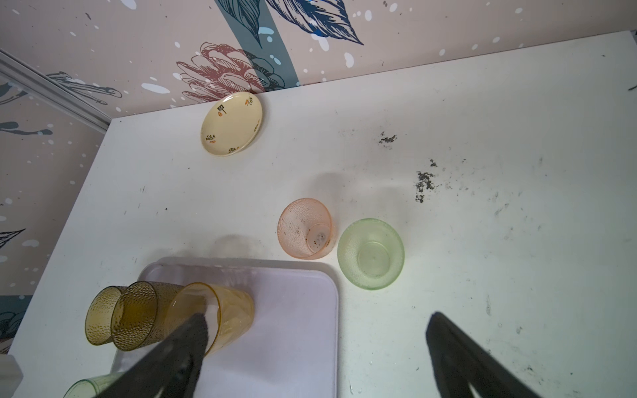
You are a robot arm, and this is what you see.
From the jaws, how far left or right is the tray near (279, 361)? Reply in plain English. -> Lining my fingers up with the tray near (279, 361) takes a sideways move of 53 millimeters left.
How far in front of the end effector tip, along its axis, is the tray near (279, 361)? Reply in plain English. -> In the gripper's forward direction, the gap from the tips to the tray near (279, 361) measures 119 millimeters.
